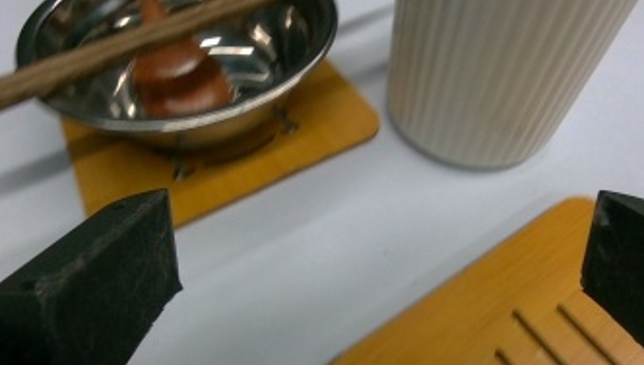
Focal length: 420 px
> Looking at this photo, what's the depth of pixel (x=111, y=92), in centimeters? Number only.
20.1
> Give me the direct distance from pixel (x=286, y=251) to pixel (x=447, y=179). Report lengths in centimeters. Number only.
8.1
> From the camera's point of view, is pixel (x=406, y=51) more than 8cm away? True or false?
True.
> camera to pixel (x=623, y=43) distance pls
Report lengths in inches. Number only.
9.8
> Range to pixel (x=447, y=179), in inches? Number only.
7.6
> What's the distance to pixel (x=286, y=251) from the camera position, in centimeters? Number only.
17.5
